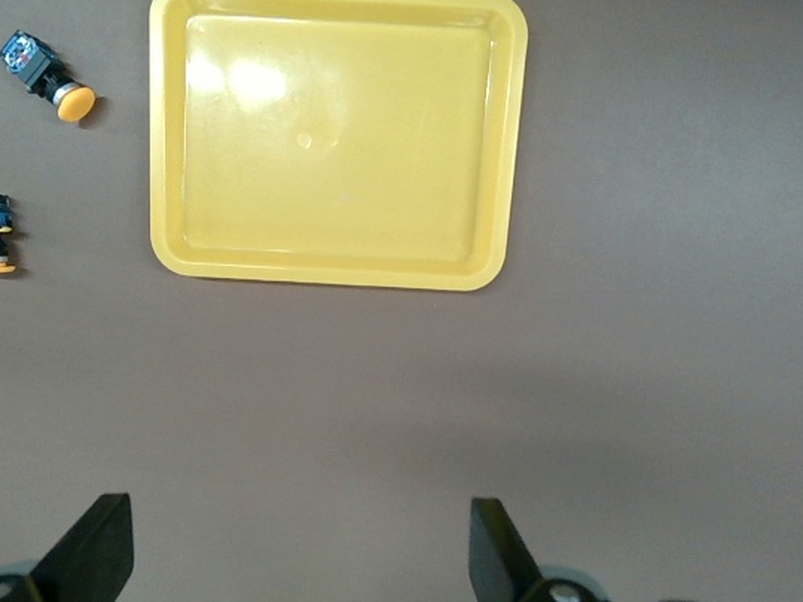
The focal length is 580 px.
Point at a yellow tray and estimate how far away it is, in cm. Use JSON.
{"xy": [335, 121], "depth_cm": 54.8}
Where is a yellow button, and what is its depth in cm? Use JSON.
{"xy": [78, 101], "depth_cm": 52.3}
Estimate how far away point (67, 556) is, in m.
0.118
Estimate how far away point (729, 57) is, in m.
0.534
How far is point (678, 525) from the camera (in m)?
0.620
